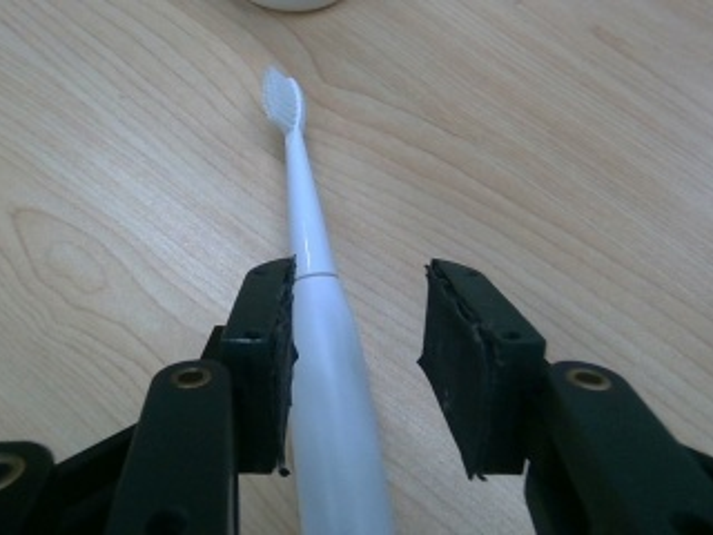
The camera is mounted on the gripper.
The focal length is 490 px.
Q1. Give me the depth of the spot at x=12, y=157. In cm, please. No need to be exact.
A1. 17 cm

Q2. Determine whether the spot at x=495, y=266 is positioned farther from the camera than the spot at x=531, y=94. True or false?
A2. false

Q3. How far is the white toothbrush at x=317, y=290 away from the spot at x=76, y=23 (cm)? No need to be exact.
A3. 16 cm

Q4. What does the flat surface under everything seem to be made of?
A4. Wood or wood-look laminate

Q5. From the camera, how far is the white toothbrush at x=317, y=290 (cm)? No need to be exact.
A5. 15 cm

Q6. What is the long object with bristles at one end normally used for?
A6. Brushing teeth

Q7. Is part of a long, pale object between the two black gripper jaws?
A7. Yes, part of it is between the jaws.

